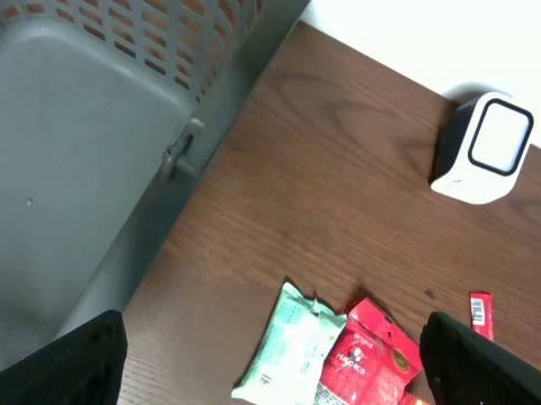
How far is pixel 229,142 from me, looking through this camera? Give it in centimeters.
~44.4 cm
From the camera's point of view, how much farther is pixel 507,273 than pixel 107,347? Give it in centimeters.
~41.3 cm
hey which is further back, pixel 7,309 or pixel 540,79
pixel 540,79
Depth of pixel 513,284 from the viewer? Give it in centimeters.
~50.2 cm
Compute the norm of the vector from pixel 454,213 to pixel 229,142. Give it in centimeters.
~32.0 cm
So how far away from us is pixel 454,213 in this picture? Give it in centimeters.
~50.1 cm
